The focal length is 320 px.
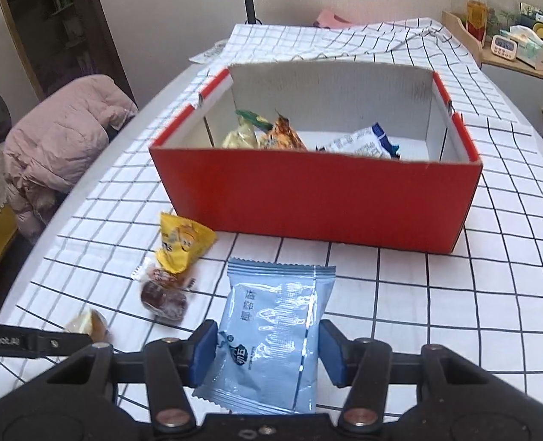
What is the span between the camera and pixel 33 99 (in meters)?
1.585

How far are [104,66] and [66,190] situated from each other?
207.5 centimetres

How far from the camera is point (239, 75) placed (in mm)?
408

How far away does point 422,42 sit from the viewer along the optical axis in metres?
0.686

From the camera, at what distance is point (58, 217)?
15.93 inches

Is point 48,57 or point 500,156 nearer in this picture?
point 500,156

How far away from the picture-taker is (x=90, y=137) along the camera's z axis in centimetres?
86.4

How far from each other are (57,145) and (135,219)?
73.8 cm

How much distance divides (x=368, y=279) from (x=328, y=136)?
23.7cm

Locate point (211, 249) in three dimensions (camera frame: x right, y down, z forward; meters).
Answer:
(-0.060, 0.028, 0.317)

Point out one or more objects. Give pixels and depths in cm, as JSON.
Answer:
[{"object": "red cardboard box", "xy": [317, 200], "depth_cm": 26.2}, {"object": "glossy pale-blue foil packet", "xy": [270, 336], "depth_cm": 13.3}]

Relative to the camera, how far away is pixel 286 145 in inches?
11.91

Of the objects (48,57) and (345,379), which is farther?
(48,57)

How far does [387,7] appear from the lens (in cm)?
85.2

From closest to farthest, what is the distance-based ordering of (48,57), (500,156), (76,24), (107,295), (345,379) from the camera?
(345,379), (107,295), (500,156), (76,24), (48,57)

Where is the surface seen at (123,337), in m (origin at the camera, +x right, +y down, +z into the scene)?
(-0.137, 0.105, 0.255)

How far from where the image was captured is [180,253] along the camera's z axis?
282mm

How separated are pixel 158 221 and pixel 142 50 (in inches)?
43.19
